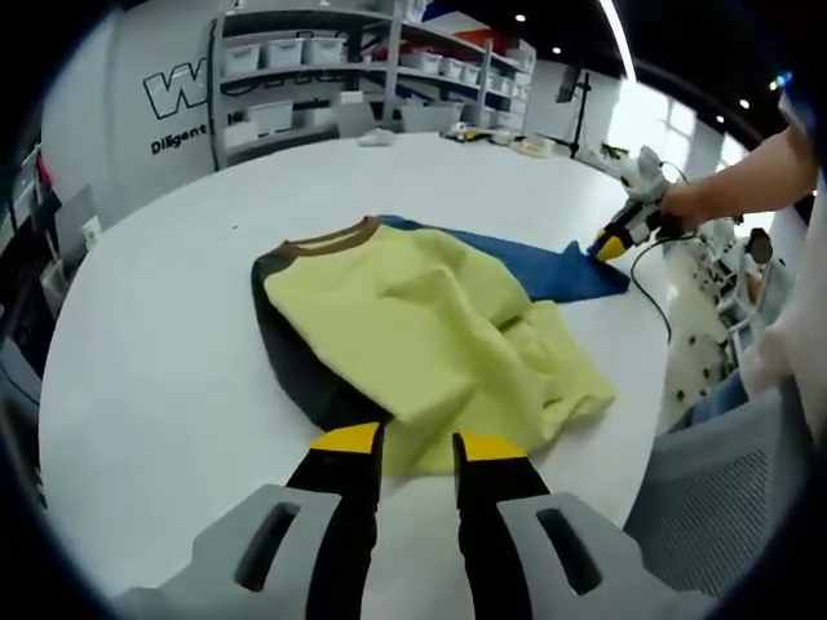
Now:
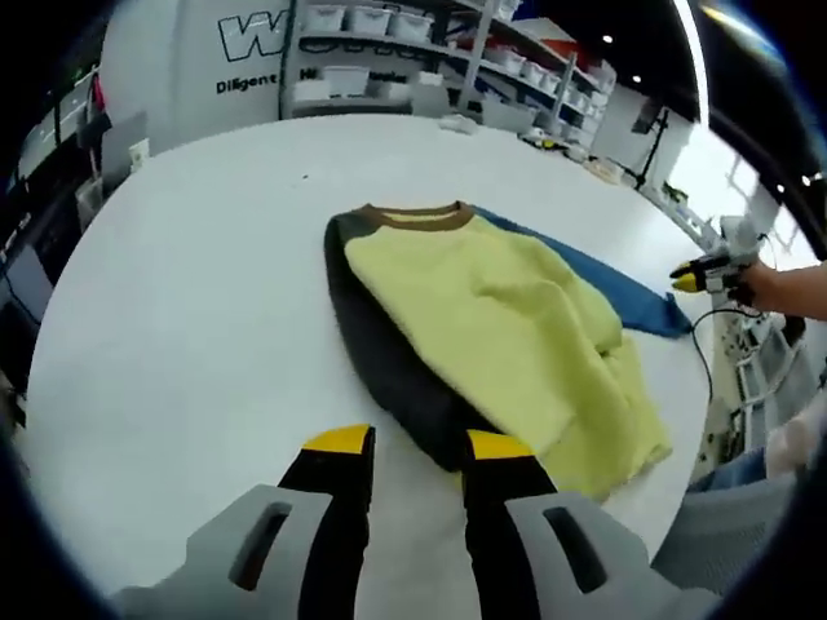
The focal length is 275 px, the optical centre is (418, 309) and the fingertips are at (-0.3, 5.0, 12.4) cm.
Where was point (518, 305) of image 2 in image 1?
[417, 297]
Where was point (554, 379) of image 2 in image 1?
[453, 356]
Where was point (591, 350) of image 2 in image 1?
[480, 322]
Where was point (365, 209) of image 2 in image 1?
[282, 246]
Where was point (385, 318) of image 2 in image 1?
[299, 339]
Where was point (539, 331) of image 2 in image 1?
[437, 316]
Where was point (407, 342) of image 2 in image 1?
[315, 356]
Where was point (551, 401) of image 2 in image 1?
[447, 376]
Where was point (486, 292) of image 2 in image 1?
[387, 293]
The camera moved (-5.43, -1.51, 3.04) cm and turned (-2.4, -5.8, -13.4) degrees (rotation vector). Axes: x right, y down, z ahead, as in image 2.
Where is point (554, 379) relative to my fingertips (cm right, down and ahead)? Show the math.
Match in image 1: (453, 356)
Lens distortion: too large to triangulate
Depth ≈ 15.8 cm
Right of the camera ≈ 8.8 cm
Down from the camera ≈ 4.5 cm
Offset = (right, down, depth) - fingertips = (8.8, 4.5, 15.8) - (-0.3, 5.0, 12.4) = (9.1, -0.5, 3.4) cm
Between the fingers? no
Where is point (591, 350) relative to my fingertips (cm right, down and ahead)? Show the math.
Match in image 1: (480, 322)
Lens distortion: too large to triangulate
Depth ≈ 15.6 cm
Right of the camera ≈ 11.5 cm
Down from the camera ≈ 2.8 cm
Offset = (right, down, depth) - fingertips = (11.5, 2.8, 15.6) - (-0.3, 5.0, 12.4) = (11.8, -2.2, 3.2) cm
Between the fingers? no
